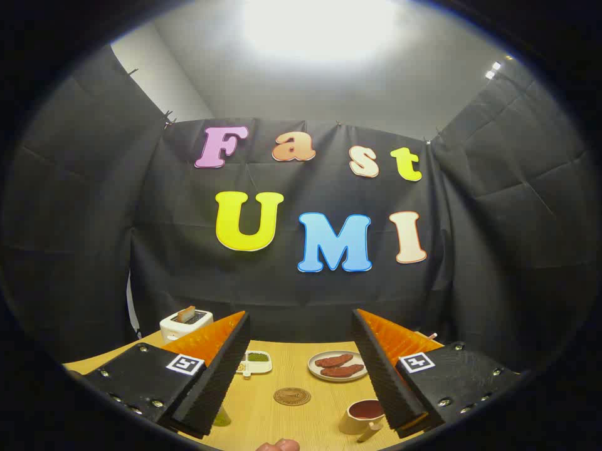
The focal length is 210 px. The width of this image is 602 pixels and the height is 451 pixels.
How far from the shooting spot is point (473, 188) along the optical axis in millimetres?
738

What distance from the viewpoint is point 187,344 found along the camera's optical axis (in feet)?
0.28

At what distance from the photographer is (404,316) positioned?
826mm

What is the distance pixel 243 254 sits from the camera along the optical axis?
0.85 m

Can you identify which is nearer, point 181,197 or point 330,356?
point 330,356

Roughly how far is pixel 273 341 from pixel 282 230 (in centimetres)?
56.8

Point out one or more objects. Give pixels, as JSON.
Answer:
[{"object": "table", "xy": [264, 410]}]

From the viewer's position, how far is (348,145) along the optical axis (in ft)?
3.46

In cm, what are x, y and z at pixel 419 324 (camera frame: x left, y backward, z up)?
(-61.4, -81.6, -58.2)

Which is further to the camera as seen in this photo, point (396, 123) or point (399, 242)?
point (396, 123)

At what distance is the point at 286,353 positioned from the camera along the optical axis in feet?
1.95

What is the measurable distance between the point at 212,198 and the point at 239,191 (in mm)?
135

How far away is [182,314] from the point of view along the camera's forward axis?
500mm

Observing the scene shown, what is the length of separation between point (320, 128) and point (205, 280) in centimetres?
111.1

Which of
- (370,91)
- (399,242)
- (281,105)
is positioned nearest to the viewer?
(399,242)

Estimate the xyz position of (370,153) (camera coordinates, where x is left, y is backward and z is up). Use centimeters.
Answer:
(-39.4, -105.4, 47.0)

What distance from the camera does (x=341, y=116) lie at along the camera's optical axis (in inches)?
75.26

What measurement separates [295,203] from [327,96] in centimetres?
165.5
